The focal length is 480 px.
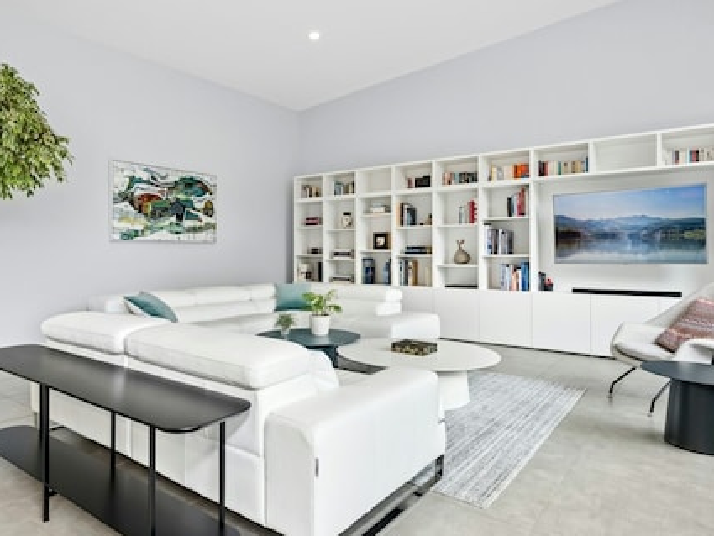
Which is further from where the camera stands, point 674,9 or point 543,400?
point 674,9

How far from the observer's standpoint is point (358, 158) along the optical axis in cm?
669

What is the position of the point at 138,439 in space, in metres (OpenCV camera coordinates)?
(-0.95, 0.73, 2.02)

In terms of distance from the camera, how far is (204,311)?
15.0 feet

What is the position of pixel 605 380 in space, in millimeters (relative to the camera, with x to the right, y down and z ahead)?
(1931, 873, 3976)

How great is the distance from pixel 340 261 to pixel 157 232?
8.25ft

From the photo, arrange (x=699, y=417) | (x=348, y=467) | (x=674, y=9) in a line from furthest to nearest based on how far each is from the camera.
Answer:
(x=674, y=9)
(x=699, y=417)
(x=348, y=467)

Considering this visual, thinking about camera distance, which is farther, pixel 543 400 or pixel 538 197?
pixel 538 197

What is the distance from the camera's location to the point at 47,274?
4.40m

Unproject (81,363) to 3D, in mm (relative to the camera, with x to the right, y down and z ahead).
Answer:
(-1207, 415, 2012)

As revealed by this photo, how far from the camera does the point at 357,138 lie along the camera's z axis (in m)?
6.69

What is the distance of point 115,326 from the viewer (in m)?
2.14

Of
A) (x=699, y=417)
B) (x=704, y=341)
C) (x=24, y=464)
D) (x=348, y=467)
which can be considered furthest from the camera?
(x=704, y=341)

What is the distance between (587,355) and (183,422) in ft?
14.5

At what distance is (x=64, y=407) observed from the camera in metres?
2.42

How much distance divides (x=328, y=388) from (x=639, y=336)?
2792mm

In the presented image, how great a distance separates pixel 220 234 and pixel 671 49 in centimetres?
515

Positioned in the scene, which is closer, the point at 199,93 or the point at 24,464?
the point at 24,464

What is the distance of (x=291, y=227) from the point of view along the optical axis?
23.6ft

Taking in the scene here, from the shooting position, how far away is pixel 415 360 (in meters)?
3.07

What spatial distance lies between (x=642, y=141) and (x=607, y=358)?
209cm

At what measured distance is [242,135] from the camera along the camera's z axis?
251 inches

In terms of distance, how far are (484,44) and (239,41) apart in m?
2.76
